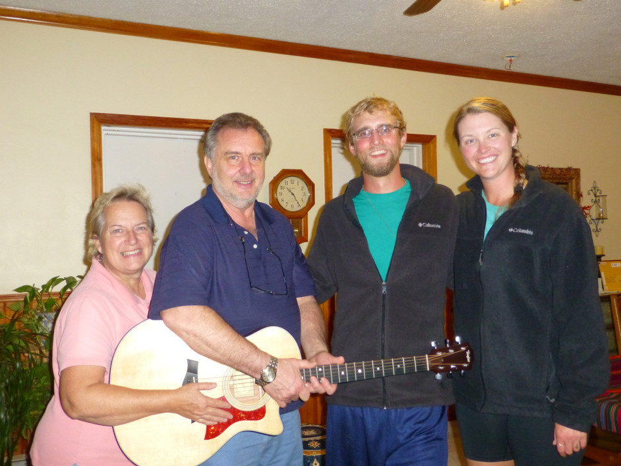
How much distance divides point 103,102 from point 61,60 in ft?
1.17

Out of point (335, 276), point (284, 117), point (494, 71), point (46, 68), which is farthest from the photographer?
point (494, 71)

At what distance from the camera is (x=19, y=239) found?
3.29m

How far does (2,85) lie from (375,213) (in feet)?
8.86

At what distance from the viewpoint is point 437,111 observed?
14.9 ft

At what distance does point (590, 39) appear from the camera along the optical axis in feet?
12.9

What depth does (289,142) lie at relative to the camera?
399 cm

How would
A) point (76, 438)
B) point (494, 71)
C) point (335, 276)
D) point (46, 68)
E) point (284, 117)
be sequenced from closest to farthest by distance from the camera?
point (76, 438)
point (335, 276)
point (46, 68)
point (284, 117)
point (494, 71)

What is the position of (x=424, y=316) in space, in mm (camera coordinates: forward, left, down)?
(1788, -406, 299)

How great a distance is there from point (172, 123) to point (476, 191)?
2.48 meters

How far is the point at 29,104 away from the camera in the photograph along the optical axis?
3285 millimetres

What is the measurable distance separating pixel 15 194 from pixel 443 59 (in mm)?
3538

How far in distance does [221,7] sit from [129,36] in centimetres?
74

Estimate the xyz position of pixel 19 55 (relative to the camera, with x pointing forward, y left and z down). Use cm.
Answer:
(325, 187, -115)

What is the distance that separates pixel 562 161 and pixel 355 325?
4210 mm

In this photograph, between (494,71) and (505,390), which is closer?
(505,390)

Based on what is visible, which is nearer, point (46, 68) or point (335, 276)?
point (335, 276)

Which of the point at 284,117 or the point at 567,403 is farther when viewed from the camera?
the point at 284,117

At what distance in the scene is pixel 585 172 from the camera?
5.22 m

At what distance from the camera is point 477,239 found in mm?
1770

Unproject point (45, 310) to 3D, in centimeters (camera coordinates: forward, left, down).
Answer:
(283, 149, 44)

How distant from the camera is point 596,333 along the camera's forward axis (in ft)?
5.09

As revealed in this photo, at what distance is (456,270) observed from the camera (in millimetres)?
1843
